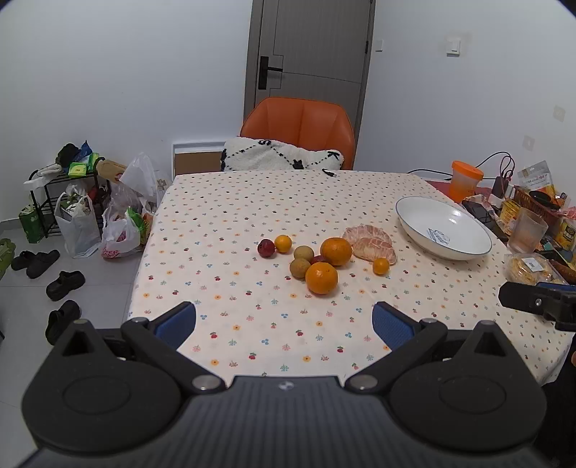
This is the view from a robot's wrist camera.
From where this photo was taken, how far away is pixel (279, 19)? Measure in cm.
131.3 cm.
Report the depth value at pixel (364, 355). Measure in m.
Depth: 0.251 m.
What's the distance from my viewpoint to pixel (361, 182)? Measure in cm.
About 66.4 cm from the camera.
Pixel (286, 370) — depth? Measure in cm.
The camera is 23.3 cm from pixel (286, 370).
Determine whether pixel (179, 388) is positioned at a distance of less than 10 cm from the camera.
yes
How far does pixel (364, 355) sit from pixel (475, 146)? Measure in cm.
119.4 cm or so.
